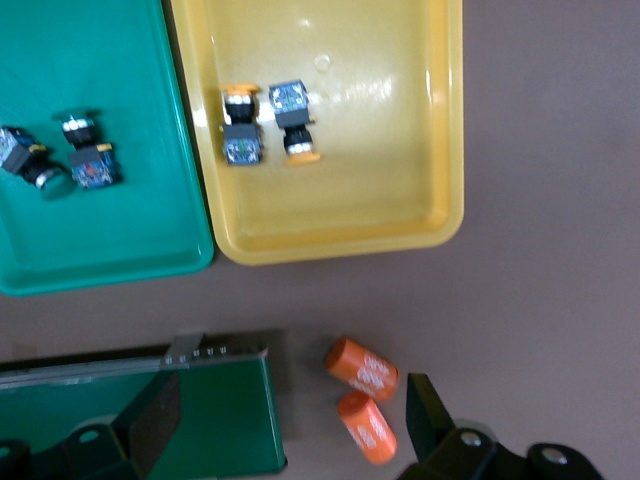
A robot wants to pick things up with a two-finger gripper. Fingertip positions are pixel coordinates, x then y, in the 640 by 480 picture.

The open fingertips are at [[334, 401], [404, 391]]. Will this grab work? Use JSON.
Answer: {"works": false, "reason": "slips"}

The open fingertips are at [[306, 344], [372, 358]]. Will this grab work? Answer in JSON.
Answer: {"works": false, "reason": "finger_hits_object"}

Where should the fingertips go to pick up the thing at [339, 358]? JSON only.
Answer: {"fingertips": [[345, 384], [381, 341]]}

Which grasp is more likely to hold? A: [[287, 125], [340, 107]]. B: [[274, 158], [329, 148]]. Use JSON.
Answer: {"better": "B", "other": "finger_hits_object"}

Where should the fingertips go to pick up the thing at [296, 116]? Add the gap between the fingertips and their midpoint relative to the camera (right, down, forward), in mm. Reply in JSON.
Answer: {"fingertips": [[269, 129], [323, 117]], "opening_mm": 57, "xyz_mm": [-27, -122, 399]}

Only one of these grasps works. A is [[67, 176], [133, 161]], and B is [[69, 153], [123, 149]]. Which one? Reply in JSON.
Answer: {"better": "B", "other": "blocked"}

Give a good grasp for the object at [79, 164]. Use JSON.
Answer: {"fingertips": [[63, 158], [131, 149]]}

